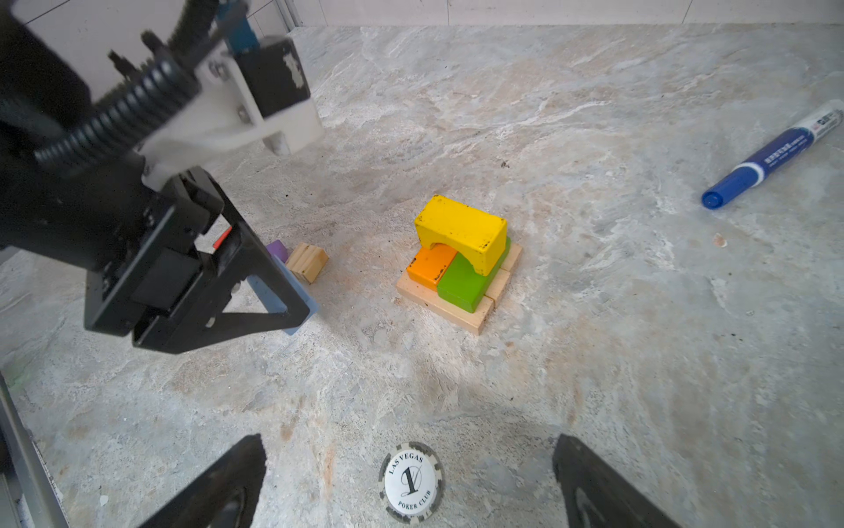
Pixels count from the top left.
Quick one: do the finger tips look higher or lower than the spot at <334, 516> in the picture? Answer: higher
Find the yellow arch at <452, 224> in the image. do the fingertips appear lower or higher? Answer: lower
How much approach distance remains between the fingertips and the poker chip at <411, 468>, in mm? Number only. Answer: 56
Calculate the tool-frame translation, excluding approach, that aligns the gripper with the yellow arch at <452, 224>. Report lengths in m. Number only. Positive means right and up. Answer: 0.034, 0.030
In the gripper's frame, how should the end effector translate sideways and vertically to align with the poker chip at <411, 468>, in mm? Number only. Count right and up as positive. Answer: 5, -92
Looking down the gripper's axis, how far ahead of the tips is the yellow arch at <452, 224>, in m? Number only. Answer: 0.135
